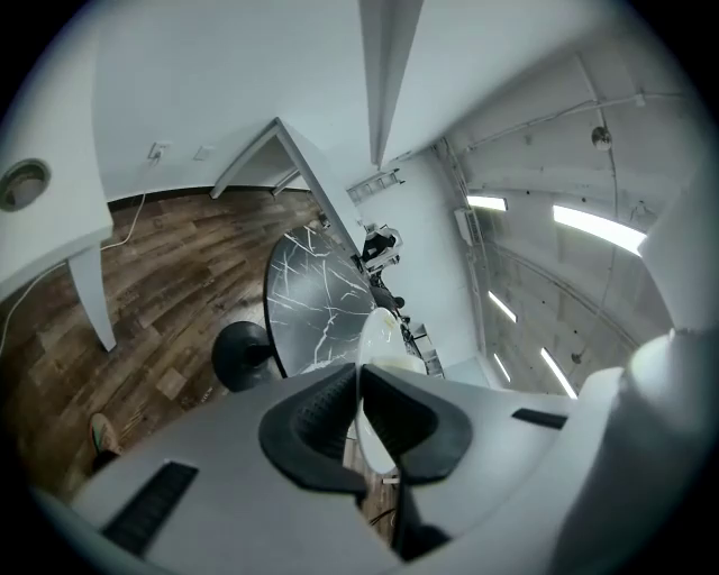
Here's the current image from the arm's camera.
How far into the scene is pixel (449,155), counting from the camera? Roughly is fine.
2.9 m
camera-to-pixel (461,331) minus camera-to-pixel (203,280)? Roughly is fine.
5.0 m
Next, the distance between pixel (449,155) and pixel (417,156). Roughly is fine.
0.9 m
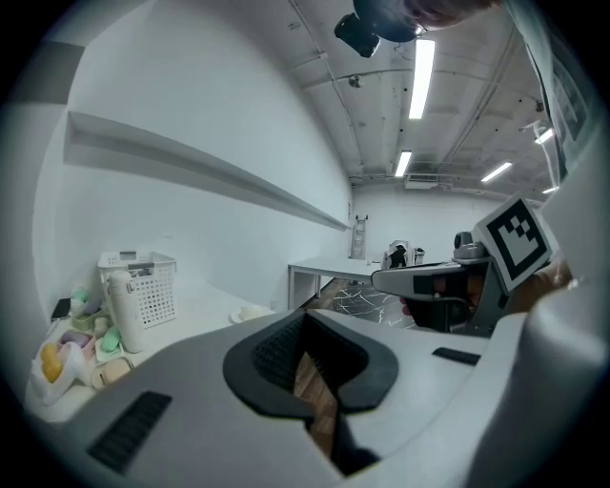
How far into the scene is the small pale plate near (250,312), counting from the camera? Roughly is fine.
0.5 m
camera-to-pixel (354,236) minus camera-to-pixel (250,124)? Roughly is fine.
4.0 m
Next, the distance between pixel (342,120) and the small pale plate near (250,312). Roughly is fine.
2.9 m
